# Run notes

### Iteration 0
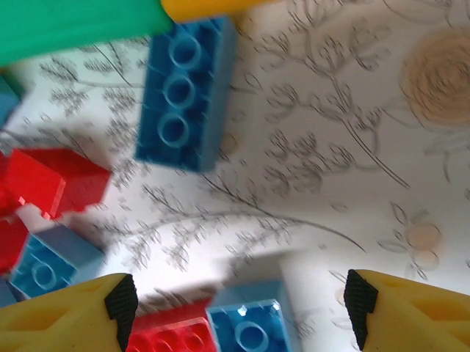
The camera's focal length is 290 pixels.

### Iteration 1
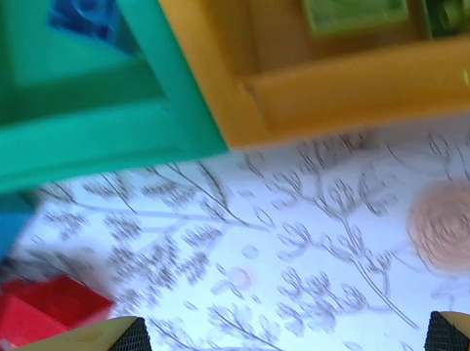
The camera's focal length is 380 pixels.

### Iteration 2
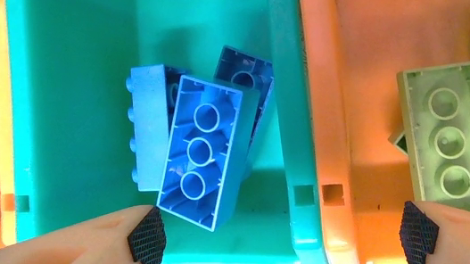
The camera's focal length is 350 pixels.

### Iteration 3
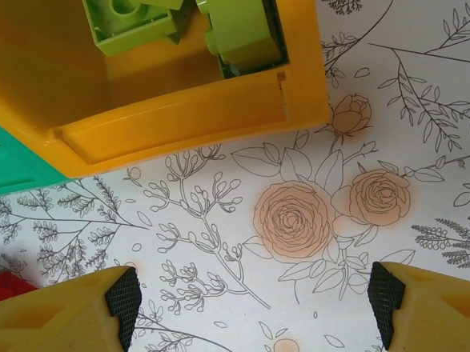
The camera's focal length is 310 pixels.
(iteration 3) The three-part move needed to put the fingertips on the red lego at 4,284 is 15.1 cm to the left, 7.7 cm down and 7.0 cm forward.
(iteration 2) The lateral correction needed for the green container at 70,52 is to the left.

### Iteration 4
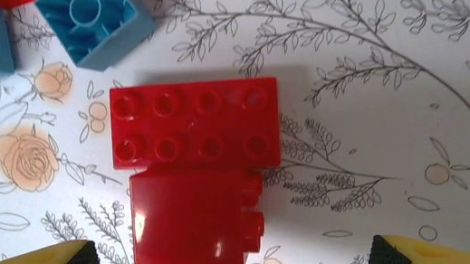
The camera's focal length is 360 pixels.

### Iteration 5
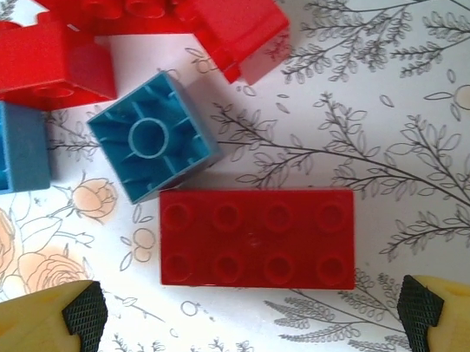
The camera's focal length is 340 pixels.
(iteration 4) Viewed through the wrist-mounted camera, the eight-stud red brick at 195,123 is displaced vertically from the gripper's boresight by 1.6 cm up.
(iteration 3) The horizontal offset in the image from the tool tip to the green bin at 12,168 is 11.2 cm to the left.
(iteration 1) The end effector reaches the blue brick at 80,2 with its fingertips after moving 8.4 cm to the left, 7.5 cm up and 10.4 cm forward.
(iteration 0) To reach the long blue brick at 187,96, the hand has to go left.
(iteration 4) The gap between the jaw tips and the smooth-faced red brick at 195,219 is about 2.9 cm.
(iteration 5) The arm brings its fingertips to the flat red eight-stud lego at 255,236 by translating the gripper 0.2 cm to the right, 0.6 cm up and 1.9 cm forward.
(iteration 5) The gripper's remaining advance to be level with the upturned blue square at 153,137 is 4.1 cm.
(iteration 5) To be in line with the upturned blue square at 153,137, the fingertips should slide 3.3 cm to the left.
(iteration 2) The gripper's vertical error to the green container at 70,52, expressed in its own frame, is 2.0 cm up.
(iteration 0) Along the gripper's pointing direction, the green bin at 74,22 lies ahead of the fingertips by 5.8 cm.
